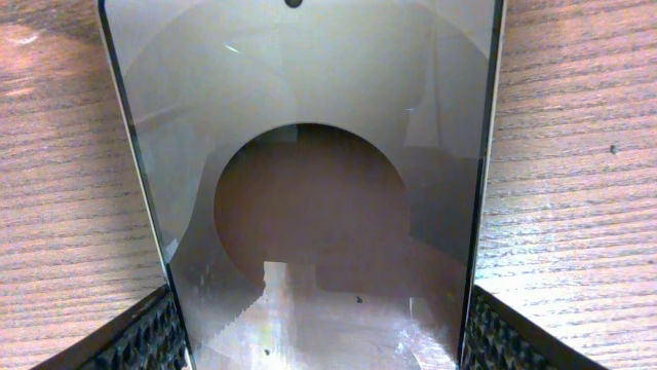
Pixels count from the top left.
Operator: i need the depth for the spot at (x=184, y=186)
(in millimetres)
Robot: 75
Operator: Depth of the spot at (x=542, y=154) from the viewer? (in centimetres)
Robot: 8.0
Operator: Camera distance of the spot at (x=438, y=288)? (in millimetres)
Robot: 83
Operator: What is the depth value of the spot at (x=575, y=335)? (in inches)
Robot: 3.9
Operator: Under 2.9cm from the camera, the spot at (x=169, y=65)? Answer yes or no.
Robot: No
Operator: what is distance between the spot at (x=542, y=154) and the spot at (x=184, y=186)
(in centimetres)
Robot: 8.5
